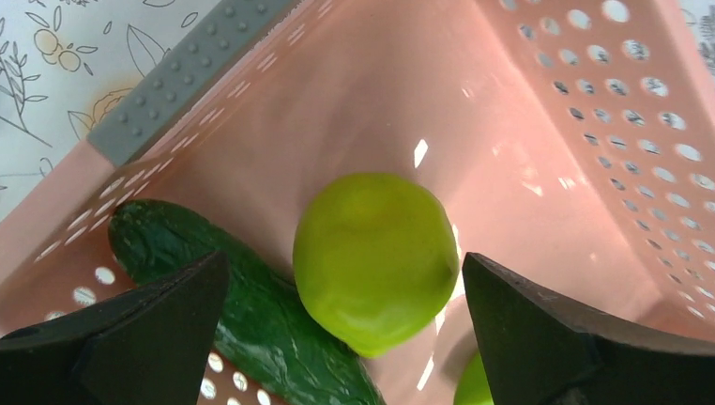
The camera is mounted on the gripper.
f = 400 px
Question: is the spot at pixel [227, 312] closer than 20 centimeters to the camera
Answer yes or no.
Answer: yes

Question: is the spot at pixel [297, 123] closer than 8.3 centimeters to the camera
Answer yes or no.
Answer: no

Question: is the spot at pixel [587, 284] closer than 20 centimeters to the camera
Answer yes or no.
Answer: no

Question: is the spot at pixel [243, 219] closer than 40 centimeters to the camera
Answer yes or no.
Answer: yes

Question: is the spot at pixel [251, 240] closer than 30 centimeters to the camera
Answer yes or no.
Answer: yes

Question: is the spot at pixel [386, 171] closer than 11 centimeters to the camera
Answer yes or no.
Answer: no

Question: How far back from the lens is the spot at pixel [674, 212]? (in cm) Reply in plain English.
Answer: It's 17.9 centimeters away.

